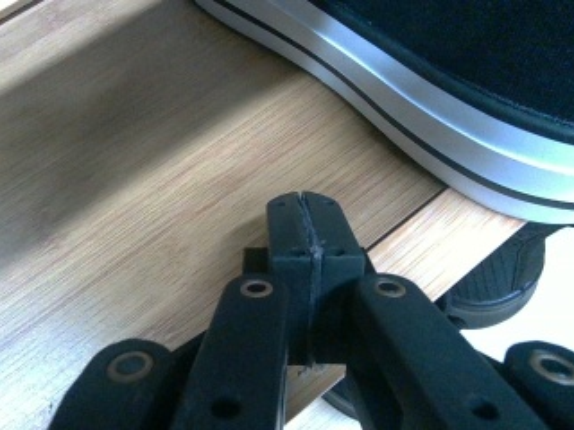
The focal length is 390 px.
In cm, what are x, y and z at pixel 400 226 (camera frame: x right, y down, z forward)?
(3.2, 0.3, 11.1)

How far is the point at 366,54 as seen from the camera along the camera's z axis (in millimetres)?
115

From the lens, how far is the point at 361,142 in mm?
129

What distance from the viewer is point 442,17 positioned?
0.355ft

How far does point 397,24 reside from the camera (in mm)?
110

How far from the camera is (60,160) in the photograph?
13.7 cm

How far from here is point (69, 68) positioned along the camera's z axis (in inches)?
6.19

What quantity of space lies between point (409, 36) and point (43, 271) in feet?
0.43

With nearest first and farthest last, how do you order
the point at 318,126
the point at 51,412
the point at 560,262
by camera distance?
the point at 51,412, the point at 318,126, the point at 560,262

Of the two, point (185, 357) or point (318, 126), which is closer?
point (185, 357)

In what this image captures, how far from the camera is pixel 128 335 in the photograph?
10.8cm

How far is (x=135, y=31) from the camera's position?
0.16m

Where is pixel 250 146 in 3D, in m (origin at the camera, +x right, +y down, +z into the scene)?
(-0.013, -0.024, 0.132)

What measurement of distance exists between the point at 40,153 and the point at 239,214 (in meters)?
0.08

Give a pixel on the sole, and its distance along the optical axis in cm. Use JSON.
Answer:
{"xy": [456, 115], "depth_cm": 10.4}

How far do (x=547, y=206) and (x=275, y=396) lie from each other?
3.76 inches

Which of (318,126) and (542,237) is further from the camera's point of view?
(542,237)

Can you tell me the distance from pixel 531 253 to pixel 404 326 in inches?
7.47
